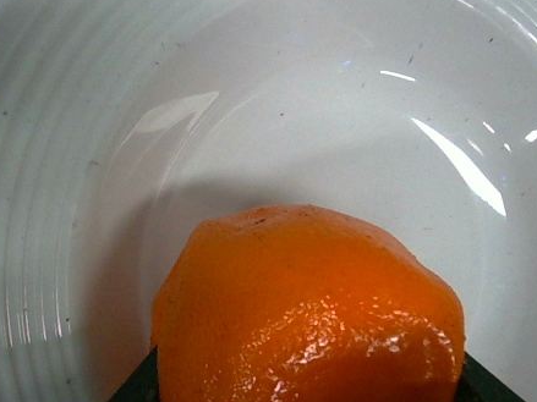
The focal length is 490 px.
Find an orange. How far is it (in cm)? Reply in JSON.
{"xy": [308, 341], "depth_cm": 7.3}
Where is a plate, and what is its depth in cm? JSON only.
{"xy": [462, 110], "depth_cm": 14.7}
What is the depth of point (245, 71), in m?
0.127
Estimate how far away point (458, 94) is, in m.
0.145
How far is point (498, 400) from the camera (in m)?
0.078
